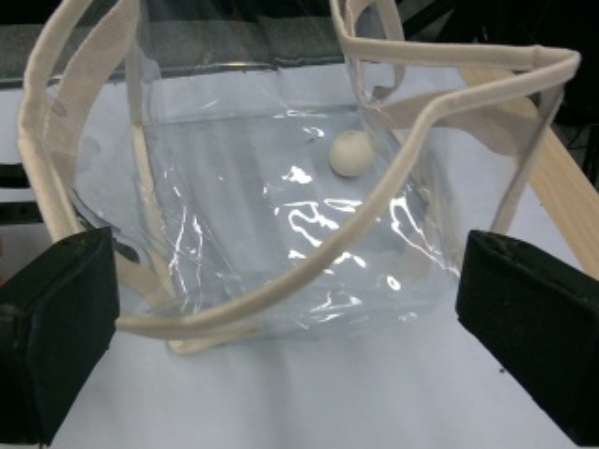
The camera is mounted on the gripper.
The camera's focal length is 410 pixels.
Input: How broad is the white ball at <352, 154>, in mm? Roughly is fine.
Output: 42
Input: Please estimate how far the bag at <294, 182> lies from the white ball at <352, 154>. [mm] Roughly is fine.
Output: 63
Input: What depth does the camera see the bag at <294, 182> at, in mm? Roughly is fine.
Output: 359
